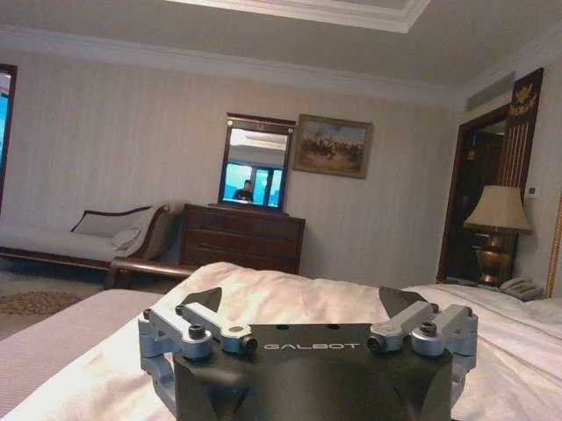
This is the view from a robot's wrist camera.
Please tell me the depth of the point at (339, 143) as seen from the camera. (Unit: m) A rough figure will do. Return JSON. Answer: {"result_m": 3.7}
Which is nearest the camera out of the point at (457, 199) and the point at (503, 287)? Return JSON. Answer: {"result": "point at (503, 287)"}
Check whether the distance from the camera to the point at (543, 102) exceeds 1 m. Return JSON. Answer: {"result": true}
